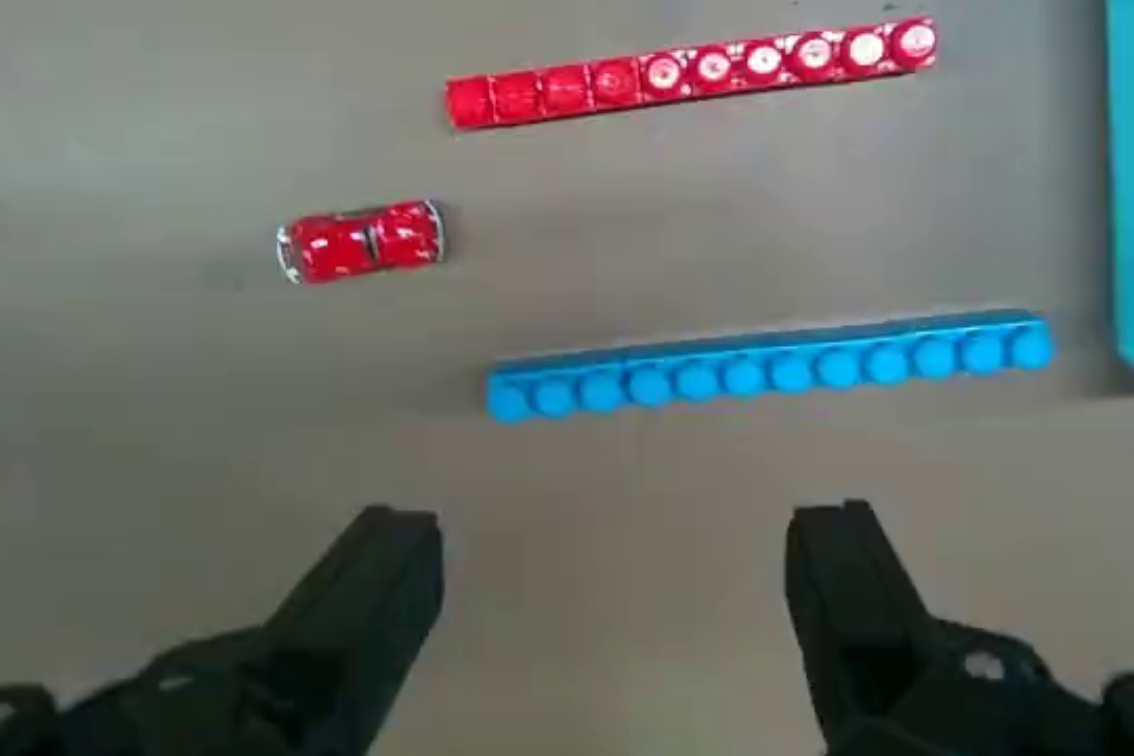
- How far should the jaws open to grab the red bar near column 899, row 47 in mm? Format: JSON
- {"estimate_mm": 31}
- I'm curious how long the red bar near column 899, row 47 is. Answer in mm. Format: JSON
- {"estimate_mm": 304}
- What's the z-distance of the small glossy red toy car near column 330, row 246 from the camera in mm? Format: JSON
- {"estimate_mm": 544}
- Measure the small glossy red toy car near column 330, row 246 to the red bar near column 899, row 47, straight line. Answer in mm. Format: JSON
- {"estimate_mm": 391}
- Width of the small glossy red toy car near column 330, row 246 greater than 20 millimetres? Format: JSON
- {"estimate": true}
